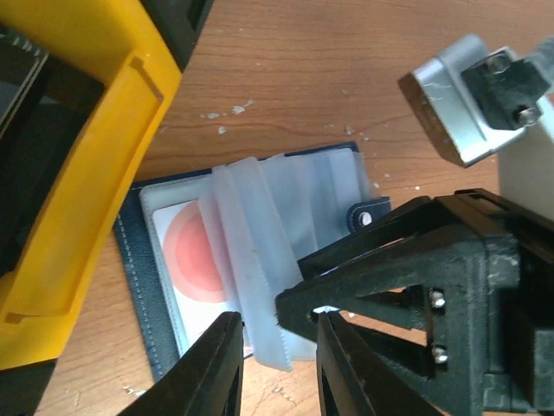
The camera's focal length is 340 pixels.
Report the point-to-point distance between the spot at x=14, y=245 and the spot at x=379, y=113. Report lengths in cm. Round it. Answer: Approximately 23 cm.
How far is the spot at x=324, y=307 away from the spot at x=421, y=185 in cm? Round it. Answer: Approximately 17 cm.
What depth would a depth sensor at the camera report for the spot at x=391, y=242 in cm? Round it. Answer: Approximately 16 cm.
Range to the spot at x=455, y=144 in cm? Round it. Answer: Approximately 12 cm.
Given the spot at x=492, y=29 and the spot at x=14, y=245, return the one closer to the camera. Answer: The spot at x=14, y=245.
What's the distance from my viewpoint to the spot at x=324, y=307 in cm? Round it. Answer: Approximately 14 cm.
